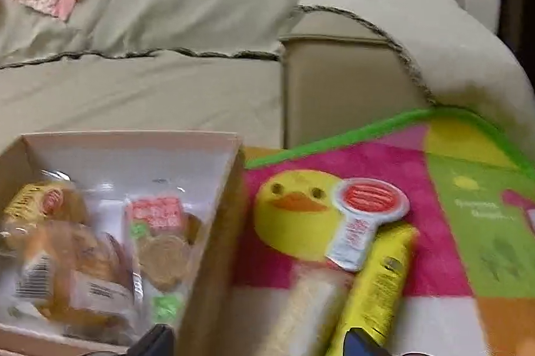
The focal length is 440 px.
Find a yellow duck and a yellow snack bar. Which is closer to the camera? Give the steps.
Yellow duck: at (298, 218), depth ≈ 34.0 cm
Yellow snack bar: at (373, 301), depth ≈ 24.2 cm
Comparison: 24.2 < 34.0
Closer to the camera: yellow snack bar
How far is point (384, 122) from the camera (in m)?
0.41
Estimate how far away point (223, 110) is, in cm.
69.2
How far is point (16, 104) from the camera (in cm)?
76.7
